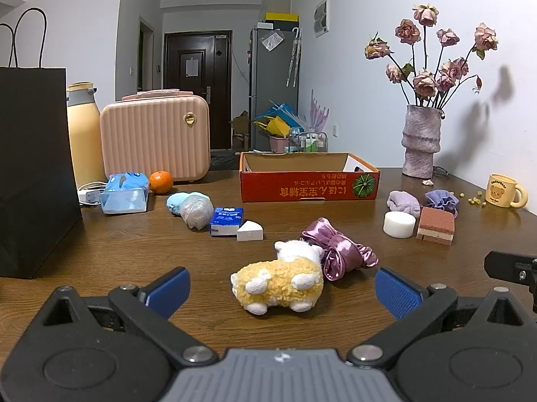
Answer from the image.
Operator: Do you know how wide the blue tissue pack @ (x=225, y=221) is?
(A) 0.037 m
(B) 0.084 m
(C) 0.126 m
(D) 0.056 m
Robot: (D) 0.056 m
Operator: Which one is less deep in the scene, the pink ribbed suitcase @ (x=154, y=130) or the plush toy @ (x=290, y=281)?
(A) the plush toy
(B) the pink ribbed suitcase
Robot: (A) the plush toy
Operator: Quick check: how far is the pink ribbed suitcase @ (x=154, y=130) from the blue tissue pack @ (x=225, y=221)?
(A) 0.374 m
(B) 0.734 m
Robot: (A) 0.374 m
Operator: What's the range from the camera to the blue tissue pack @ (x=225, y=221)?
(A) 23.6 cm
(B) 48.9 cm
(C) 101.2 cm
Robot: (B) 48.9 cm
